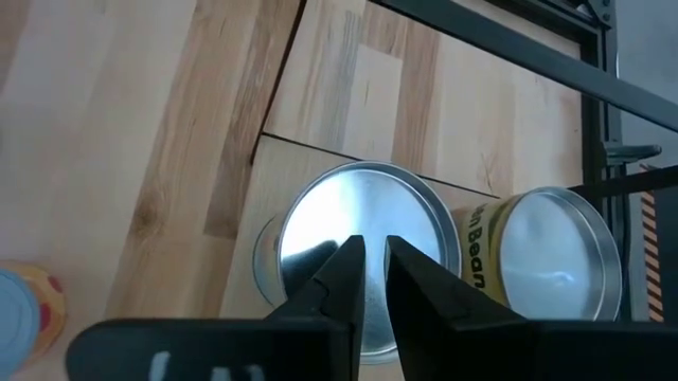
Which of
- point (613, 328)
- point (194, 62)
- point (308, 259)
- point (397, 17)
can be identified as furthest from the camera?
point (397, 17)

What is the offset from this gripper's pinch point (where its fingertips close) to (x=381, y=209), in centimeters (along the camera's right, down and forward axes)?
(0.4, -1.3, 1.8)

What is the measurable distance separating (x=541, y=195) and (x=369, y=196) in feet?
0.258

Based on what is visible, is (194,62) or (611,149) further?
(611,149)

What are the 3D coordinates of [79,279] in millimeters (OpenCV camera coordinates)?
(-157, 52, 203)

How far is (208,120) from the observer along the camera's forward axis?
0.805 feet

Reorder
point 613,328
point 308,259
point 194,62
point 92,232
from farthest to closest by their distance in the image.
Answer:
1. point 194,62
2. point 92,232
3. point 308,259
4. point 613,328

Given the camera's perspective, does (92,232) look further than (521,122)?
No

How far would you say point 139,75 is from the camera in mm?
235

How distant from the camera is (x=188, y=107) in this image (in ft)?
0.795

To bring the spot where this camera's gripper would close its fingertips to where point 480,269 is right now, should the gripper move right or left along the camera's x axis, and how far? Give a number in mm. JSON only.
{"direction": "right", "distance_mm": 47}

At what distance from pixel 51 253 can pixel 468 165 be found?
1.036 feet

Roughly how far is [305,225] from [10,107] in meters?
0.217

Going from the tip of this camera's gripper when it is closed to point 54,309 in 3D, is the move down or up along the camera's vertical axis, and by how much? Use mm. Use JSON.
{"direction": "down", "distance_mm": 45}

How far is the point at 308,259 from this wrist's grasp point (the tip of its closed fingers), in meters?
0.027

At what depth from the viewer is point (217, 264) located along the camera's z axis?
0.754 ft

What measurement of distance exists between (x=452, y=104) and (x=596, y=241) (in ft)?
0.655

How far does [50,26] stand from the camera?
8.75 inches

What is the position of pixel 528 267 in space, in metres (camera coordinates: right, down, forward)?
(0.072, 0.029, 0.134)

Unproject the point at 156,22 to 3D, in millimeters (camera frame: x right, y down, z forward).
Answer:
(-136, -123, 246)

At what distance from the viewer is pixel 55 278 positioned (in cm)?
19.9

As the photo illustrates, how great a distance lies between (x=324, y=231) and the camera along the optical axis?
0.123 metres

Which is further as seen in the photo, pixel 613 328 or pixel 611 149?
pixel 611 149

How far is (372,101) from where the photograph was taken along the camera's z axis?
29.4 cm

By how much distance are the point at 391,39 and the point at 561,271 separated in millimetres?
248

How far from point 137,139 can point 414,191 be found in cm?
19.4

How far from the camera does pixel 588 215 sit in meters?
0.154
